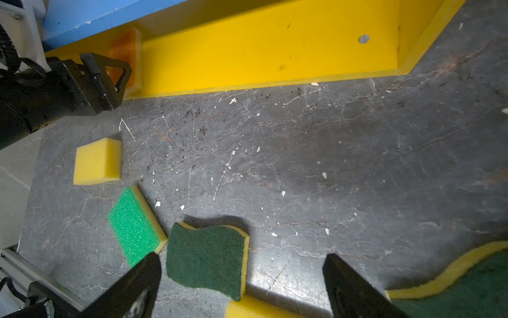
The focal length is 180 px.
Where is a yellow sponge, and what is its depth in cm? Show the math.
Position in the image: (97, 162)
Edges: (97, 183), (98, 140)
Size in pixels = √((98 − 97)² + (183 − 140)²) = 43 px
Physical size ≈ 7.6 cm
Distance = focal length × physical size / size in pixels = 180 × 7.6 / 43 = 31.8 cm
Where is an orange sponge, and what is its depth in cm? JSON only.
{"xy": [123, 49], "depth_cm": 33.5}
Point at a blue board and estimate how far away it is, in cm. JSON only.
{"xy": [96, 16], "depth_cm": 16.5}
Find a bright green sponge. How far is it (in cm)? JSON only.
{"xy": [134, 222], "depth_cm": 28.1}
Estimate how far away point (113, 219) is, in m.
0.302
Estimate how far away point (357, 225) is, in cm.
18.3
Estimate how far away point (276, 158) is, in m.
0.226
